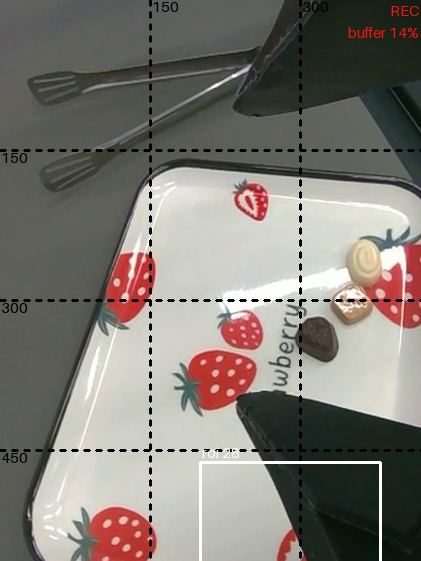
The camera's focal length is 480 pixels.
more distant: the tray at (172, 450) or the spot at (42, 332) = spot at (42, 332)
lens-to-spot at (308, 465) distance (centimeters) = 10.3
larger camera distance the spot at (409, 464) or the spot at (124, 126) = spot at (124, 126)
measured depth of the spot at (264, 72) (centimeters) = 11.3
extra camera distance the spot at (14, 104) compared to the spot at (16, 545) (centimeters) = 20.3
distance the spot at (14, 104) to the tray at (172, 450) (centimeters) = 44.3
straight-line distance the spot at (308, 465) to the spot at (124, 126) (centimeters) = 46.8
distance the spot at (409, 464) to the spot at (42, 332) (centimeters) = 37.3
